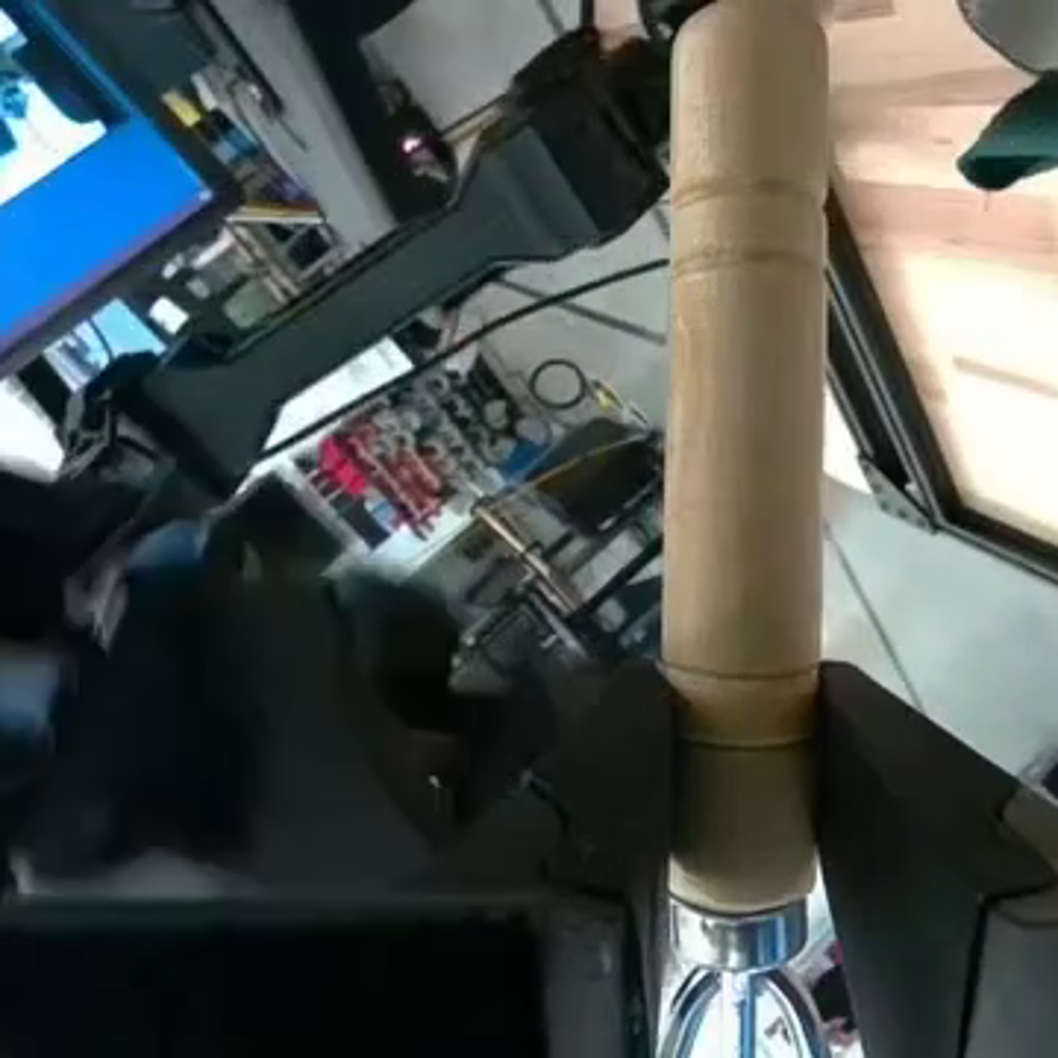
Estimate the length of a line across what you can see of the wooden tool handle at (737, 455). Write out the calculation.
Real span ≈ 1.6 cm
Endpoints: (669, 455), (822, 457)
Apparent span = √((822 - 669)² + (457 - 455)²) = 153 px
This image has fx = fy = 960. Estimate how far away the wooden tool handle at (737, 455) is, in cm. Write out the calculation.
Depth = focal length · real span / apparent span = 960 · 1.6 / 153 = 10.0 cm
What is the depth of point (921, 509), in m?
0.709
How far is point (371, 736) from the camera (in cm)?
13.4
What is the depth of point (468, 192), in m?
0.475
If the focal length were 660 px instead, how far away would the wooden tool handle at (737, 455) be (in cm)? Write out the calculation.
Depth = focal length · real span / apparent span = 660 · 1.6 / 153 = 6.9 cm
